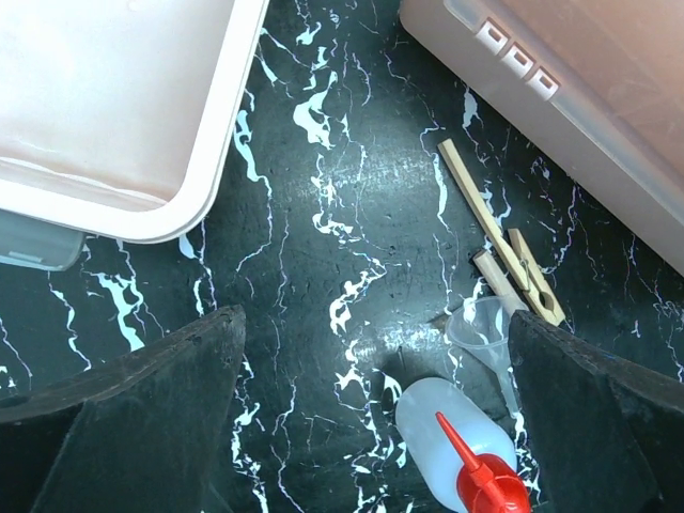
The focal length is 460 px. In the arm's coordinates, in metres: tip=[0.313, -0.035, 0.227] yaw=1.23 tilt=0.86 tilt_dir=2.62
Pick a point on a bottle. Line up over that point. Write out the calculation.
Bottle: pixel (448, 432)
Spot straight below the gripper: (321, 274)
Offset right in the image ≈ 0.055 m
Offset up in the image ≈ -0.075 m
Image right, in the arm's axes = (cos(yaw), sin(yaw)) = (cos(1.23), sin(1.23)) = (0.334, 0.942)
Image up, in the arm's axes = (-sin(yaw), cos(yaw)) = (-0.942, 0.334)
Move = offset right * image right + offset up * image up = 0.055 * (0.334, 0.942) + (-0.075) * (-0.942, 0.334) = (0.089, 0.027) m
New position = tip + move = (0.313, -0.035) + (0.089, 0.027) = (0.402, -0.008) m
Length of the move = sqrt(0.089^2 + 0.027^2) = 0.093 m
Lined up before moving (within 0.02 m)? 0.093 >= 0.02, so no
